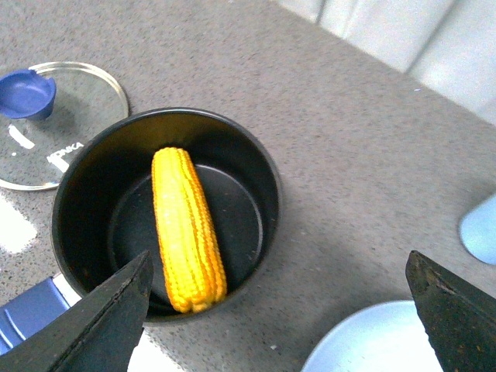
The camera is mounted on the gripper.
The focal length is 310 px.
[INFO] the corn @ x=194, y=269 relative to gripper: 51 millimetres to the left / 104 millimetres down / 101 millimetres forward
